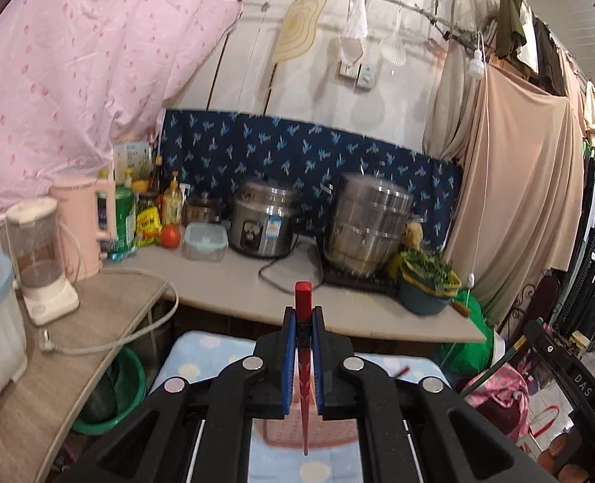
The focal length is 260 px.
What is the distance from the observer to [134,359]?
562 millimetres

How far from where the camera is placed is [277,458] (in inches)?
11.81

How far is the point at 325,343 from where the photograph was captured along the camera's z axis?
0.090 metres

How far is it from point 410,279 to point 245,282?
51.8 cm

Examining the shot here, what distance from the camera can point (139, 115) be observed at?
2.580 feet

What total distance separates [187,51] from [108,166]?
58.2 centimetres

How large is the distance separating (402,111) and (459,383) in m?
1.315

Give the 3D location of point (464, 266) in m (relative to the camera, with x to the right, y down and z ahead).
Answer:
(0.797, 0.117, 1.033)

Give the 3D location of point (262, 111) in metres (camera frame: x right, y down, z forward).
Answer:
(-0.163, -0.607, 1.075)

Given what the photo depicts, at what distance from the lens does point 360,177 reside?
2.589 ft

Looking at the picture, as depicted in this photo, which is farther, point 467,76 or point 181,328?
point 467,76

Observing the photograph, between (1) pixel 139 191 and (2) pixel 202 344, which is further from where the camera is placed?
(1) pixel 139 191

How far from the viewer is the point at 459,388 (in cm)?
80.9

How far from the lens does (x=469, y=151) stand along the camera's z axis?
92.9 centimetres

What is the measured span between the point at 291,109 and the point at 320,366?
3.920 ft

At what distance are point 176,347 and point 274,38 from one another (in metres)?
1.304

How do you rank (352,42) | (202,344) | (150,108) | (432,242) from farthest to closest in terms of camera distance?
(432,242) → (150,108) → (352,42) → (202,344)

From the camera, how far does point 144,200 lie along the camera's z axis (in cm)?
83.0

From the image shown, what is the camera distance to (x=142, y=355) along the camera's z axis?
2.078 ft

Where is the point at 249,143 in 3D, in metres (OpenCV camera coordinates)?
(-0.208, -0.422, 1.028)

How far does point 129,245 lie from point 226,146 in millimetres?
595

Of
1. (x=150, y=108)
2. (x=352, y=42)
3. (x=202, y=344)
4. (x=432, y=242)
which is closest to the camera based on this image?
(x=202, y=344)

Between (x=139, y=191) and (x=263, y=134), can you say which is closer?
(x=139, y=191)
